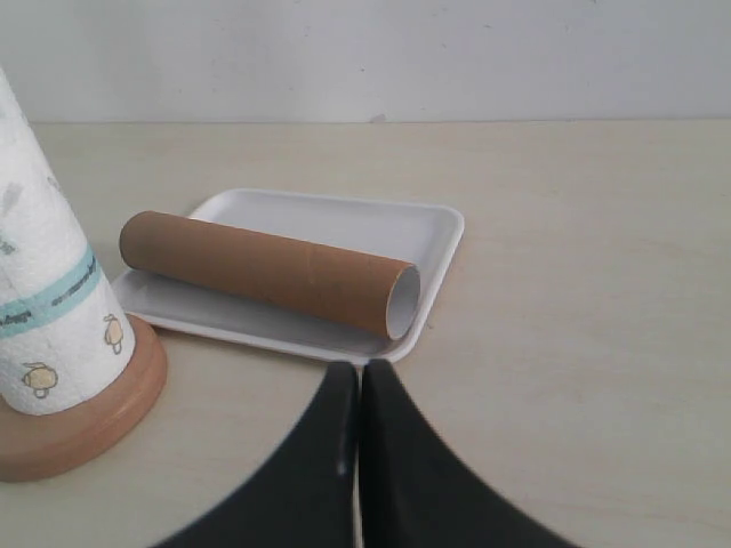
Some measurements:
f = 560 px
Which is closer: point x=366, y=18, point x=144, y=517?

point x=144, y=517

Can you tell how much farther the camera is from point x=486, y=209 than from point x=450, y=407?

176mm

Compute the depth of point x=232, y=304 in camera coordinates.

443mm

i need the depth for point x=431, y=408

339mm

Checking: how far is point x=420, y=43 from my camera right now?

641mm

